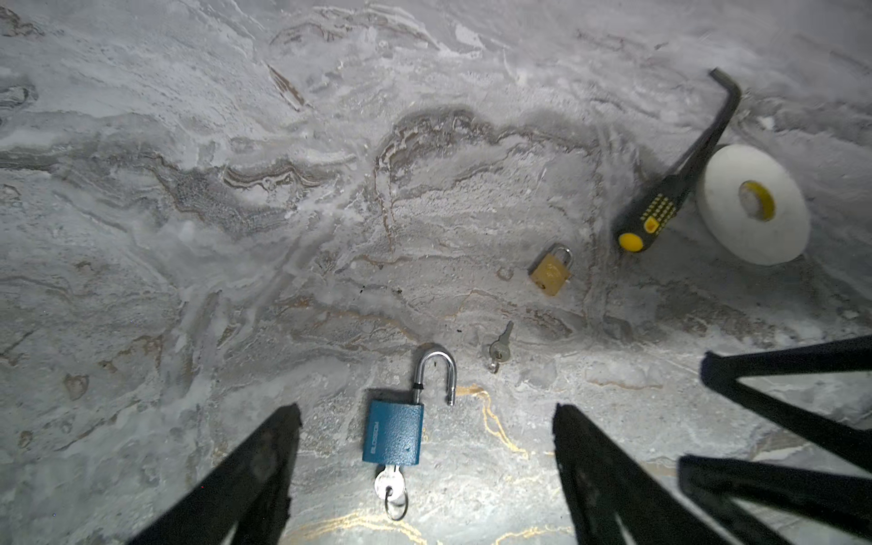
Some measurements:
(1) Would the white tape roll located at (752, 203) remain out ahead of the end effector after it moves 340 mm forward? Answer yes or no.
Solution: No.
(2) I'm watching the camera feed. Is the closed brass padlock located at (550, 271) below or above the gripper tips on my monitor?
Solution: The closed brass padlock located at (550, 271) appears above the gripper tips in the image.
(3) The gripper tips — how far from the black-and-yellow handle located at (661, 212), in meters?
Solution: The black-and-yellow handle located at (661, 212) is 0.277 m away.
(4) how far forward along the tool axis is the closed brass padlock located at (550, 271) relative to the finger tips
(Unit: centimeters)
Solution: 15.6 cm from the fingertips.
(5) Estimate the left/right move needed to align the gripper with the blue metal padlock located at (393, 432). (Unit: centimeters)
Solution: It's 2.1 cm to the left.
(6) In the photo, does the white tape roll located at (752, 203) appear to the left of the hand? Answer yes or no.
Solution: No.
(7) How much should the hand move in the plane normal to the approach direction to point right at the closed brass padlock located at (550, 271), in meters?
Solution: The in-plane displacement from the gripper axis to the closed brass padlock located at (550, 271) amounts to 0.103 m to the right and 0.036 m down.
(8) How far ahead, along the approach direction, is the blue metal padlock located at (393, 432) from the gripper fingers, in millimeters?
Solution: I'd say 70 mm.
